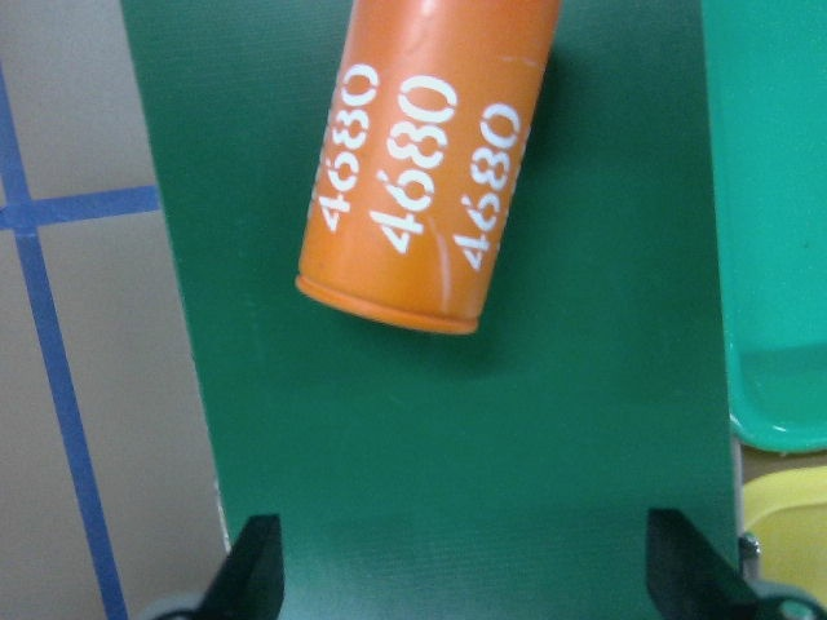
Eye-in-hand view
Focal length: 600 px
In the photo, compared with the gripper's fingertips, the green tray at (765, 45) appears higher.
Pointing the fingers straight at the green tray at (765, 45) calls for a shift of 4.5 in right and 5.8 in up.
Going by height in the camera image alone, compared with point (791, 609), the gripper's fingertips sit higher.
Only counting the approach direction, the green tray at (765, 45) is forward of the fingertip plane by 2.9 in.
